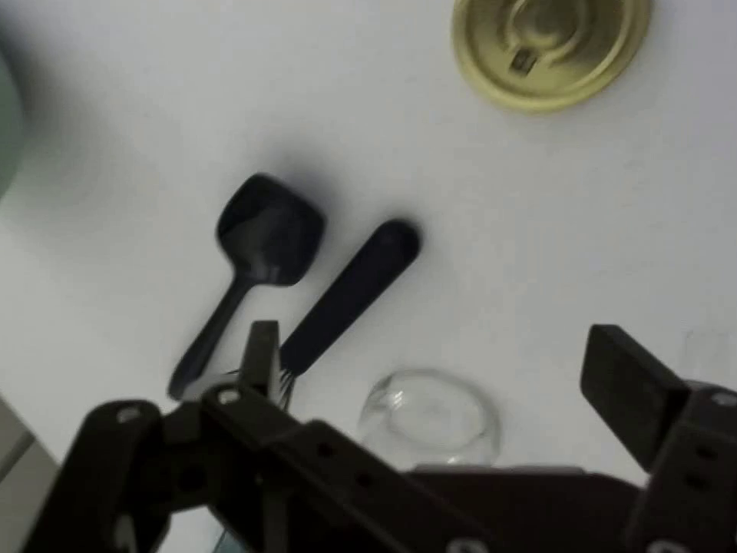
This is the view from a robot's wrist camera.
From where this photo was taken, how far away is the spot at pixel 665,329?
approx. 11.4 inches
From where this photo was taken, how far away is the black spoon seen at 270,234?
approx. 11.0 inches
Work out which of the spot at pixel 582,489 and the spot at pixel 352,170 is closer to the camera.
the spot at pixel 582,489
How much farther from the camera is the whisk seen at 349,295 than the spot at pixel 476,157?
approx. 1.6 inches
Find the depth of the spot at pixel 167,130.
approx. 11.4 inches
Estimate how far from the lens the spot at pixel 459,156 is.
approx. 10.3 inches
